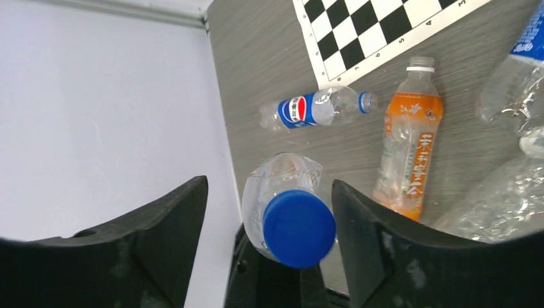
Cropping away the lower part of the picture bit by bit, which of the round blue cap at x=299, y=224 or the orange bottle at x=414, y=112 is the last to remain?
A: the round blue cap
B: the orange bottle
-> B
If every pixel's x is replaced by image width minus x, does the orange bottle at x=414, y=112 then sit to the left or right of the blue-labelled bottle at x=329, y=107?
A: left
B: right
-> A
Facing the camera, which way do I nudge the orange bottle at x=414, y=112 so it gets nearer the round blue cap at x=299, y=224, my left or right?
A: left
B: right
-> B
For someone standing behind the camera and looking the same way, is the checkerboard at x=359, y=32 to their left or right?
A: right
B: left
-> A
